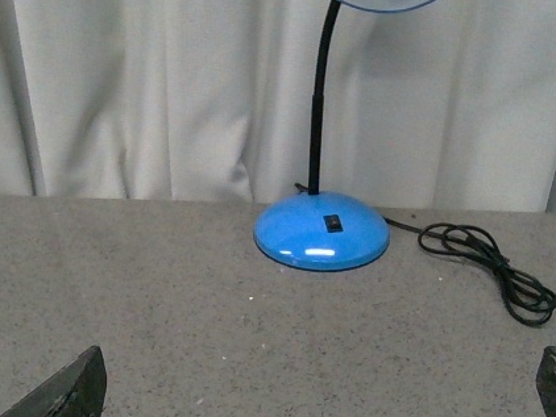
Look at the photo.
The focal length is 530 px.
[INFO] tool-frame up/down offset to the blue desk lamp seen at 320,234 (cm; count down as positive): 19.1
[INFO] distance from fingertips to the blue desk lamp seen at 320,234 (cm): 43.6
